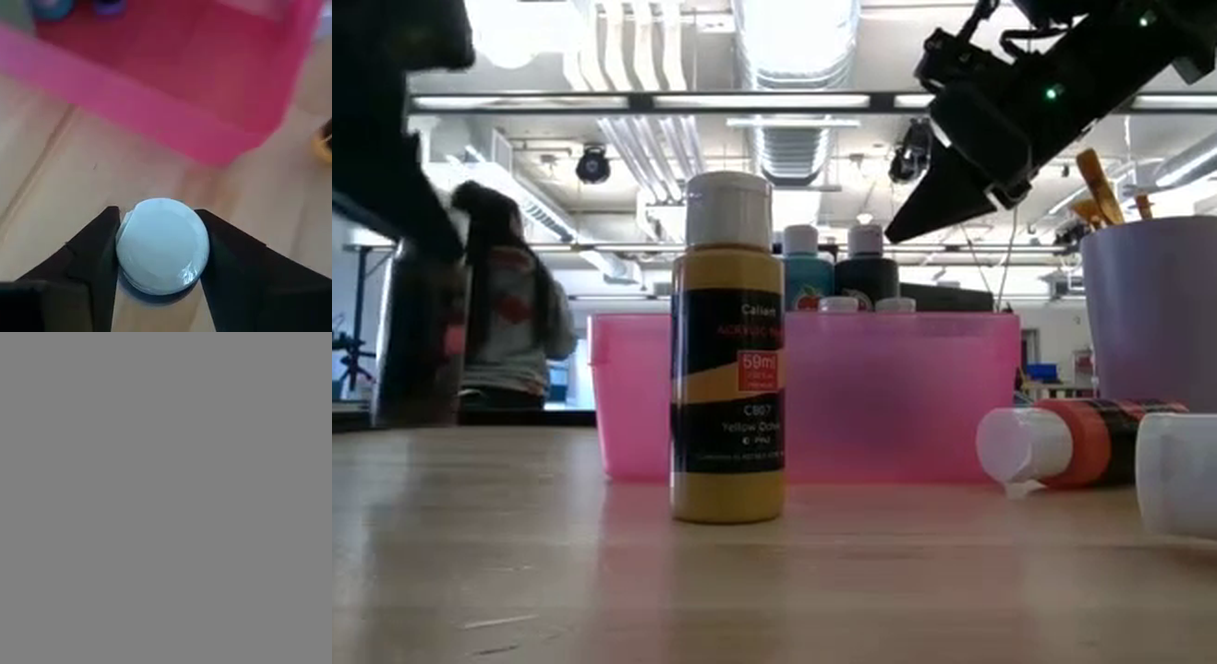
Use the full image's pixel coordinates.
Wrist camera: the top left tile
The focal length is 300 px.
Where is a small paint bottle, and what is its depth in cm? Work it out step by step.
Position in the image: (162, 249)
Edges: (116, 250), (209, 250)
Span in pixels = 209 - 116 = 93 px
Physical span ≈ 2.7 cm
Depth = focal length * physical span / span in pixels = 300 * 2.7 / 93 = 8.7 cm
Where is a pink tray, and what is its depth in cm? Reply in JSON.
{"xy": [200, 121], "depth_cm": 16.6}
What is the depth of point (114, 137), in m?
0.231
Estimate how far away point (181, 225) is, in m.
0.088
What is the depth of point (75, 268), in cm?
6.4
